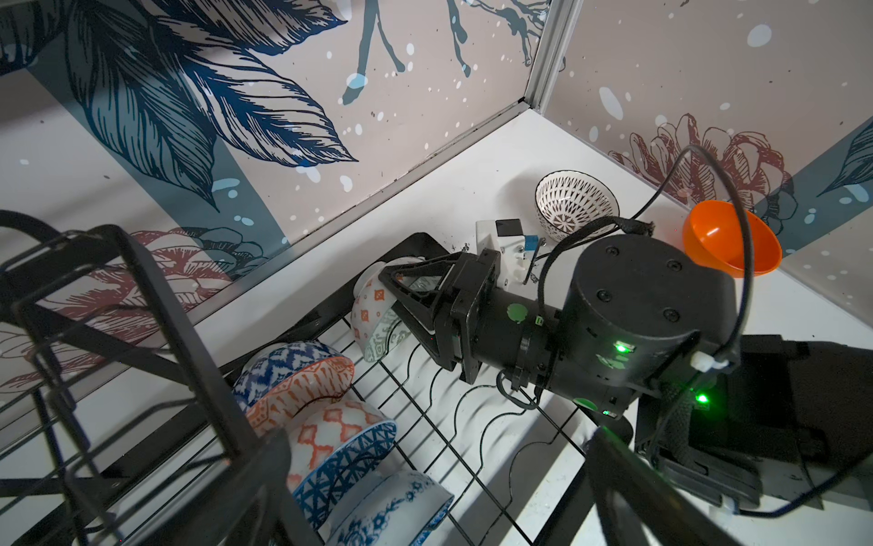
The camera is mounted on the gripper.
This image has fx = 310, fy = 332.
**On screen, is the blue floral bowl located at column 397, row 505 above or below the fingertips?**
Below.

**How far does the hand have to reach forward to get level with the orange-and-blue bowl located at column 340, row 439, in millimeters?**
81 millimeters.

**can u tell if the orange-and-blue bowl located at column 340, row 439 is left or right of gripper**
Left.

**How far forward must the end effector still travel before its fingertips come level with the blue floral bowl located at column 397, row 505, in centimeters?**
6 centimeters.

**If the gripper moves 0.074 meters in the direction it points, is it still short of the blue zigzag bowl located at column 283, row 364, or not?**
Yep.

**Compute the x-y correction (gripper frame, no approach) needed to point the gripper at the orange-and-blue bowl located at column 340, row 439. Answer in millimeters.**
Left: 65 millimeters and down: 111 millimeters.

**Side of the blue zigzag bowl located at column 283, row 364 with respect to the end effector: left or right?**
Left.

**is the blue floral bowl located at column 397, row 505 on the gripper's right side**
Nope.

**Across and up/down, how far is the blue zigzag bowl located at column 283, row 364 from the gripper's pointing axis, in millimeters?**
Left: 117 millimeters and down: 85 millimeters.

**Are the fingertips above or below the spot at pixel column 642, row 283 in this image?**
Below.

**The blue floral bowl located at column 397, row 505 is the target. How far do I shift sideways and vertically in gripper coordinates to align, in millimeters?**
Left: 24 millimeters and down: 138 millimeters.

